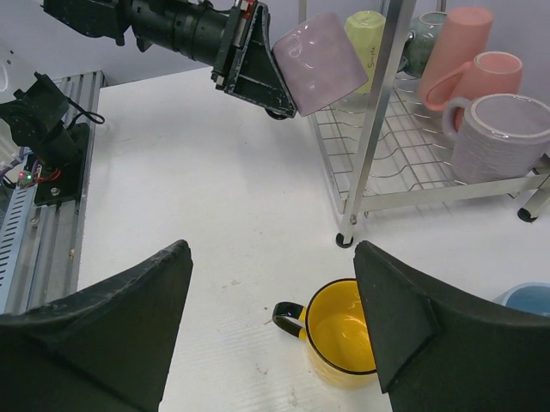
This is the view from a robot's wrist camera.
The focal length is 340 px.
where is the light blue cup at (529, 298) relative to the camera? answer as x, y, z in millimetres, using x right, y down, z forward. (248, 88, 324)
